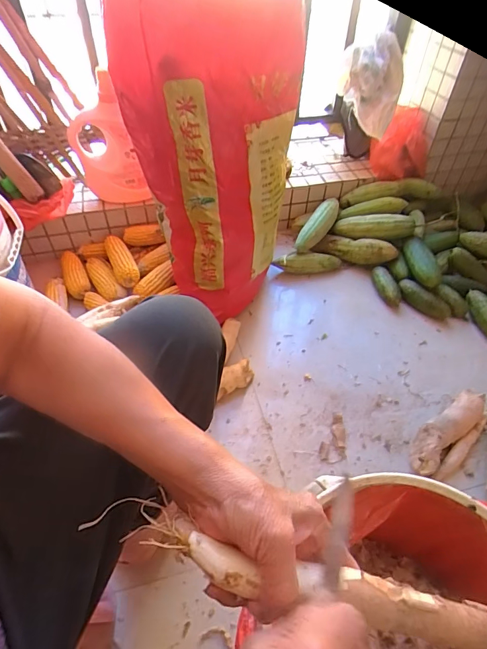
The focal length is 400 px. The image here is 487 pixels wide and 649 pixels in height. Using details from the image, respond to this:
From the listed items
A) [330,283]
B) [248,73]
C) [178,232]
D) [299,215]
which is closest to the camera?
[248,73]

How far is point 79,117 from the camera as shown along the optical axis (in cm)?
87.7

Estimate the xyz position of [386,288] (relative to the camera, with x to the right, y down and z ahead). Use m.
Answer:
(0.363, -0.092, 1.009)

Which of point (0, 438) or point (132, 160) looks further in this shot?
point (132, 160)

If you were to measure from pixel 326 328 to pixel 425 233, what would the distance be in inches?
18.02

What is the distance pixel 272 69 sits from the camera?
702 mm

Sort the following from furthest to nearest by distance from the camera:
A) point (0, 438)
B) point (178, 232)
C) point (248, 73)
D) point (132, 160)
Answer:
1. point (132, 160)
2. point (178, 232)
3. point (248, 73)
4. point (0, 438)

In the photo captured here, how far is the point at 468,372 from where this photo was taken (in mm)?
858

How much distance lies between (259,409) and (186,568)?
0.988 ft

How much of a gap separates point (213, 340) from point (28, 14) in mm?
706

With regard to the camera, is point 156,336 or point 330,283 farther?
point 330,283

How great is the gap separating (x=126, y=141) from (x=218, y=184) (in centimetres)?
30.1

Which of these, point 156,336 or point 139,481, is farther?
point 156,336

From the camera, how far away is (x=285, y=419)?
780 millimetres

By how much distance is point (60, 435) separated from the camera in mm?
331

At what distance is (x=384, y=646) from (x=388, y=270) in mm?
841

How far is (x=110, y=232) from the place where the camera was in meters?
1.021

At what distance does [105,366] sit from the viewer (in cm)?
29.5

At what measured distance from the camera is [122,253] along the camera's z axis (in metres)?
0.952

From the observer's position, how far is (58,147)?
0.942 m

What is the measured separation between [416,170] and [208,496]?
1242 mm

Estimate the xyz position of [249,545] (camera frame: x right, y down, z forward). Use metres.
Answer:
(0.004, 0.145, 0.260)

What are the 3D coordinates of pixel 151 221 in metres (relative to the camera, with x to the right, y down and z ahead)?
(-0.241, -0.271, 1.035)
